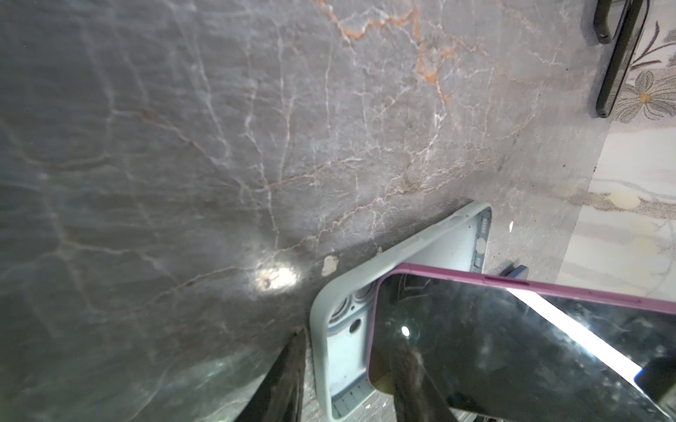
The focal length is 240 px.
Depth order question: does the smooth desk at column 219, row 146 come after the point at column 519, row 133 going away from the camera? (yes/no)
No
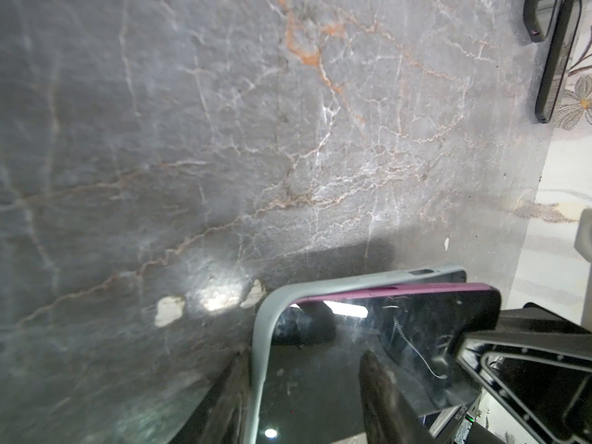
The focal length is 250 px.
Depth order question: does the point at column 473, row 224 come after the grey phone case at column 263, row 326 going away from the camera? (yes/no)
Yes
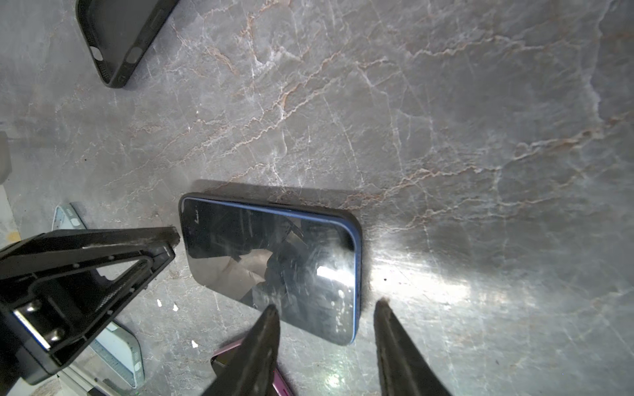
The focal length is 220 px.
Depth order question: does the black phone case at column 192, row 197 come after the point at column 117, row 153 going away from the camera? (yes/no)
No
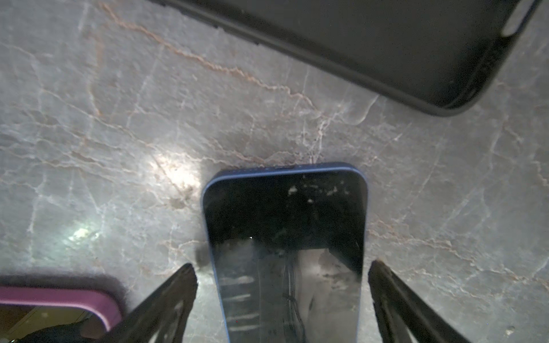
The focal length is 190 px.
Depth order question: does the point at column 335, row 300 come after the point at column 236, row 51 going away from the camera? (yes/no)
Yes
